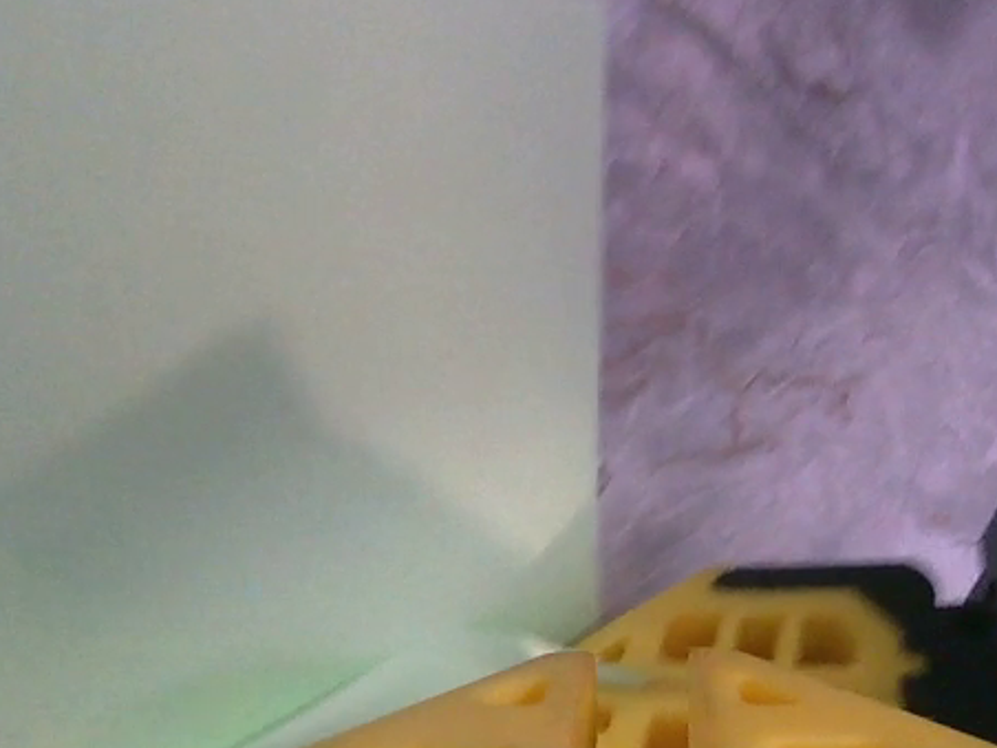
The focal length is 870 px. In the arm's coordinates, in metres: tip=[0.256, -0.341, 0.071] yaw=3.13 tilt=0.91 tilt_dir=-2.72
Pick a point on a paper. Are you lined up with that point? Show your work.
Paper: pixel (254, 195)
Going straight down, the gripper lands at: (355, 581)
Offset right in the image ≈ -0.014 m
Offset up in the image ≈ 0.056 m
Image right, in the arm's axes = (cos(yaw), sin(yaw)) = (cos(3.13), sin(3.13)) = (-1.000, 0.012)
Image up, in the arm's axes = (-sin(yaw), cos(yaw)) = (-0.012, -1.000)
Move = offset right × image right + offset up × image up = -0.014 × (-1.000, 0.012) + 0.056 × (-0.012, -1.000) = (0.013, -0.056) m
Target = tip + move = (0.256, -0.341) + (0.013, -0.056) = (0.269, -0.397) m
Distance to move = √(0.013² + (-0.056)²) = 0.057 m
Lined up (within 0.02 m)? 0.057 ≥ 0.02, so no
